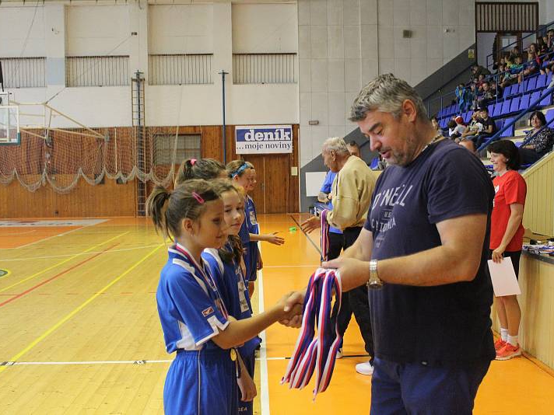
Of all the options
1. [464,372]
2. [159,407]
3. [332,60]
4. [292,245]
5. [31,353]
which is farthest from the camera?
[332,60]

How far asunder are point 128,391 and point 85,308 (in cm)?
276

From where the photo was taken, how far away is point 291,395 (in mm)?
3808

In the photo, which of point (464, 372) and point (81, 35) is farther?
point (81, 35)

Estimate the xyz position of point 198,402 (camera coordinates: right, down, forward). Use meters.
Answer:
(-0.29, 0.72, 2.03)

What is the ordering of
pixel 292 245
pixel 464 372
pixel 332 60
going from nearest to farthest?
1. pixel 464 372
2. pixel 292 245
3. pixel 332 60

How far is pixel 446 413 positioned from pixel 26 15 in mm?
20959

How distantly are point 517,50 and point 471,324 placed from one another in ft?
60.8

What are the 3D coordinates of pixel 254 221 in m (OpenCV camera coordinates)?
(-0.20, 0.12, 4.87)

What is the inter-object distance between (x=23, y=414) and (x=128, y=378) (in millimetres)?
818

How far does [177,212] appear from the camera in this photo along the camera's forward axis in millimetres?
2130

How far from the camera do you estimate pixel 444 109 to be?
1816 centimetres

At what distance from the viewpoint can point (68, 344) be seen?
5071 mm

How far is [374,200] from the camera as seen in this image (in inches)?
79.9

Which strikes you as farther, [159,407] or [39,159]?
[39,159]

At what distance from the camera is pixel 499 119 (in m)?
13.5

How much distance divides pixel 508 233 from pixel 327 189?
9.16 feet

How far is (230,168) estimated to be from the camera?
450 centimetres

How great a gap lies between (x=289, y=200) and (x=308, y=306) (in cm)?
1780

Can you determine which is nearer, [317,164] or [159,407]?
[159,407]

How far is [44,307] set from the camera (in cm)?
650

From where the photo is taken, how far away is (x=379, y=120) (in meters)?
1.80

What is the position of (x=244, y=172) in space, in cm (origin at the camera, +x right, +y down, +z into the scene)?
(-26, -29, 448)
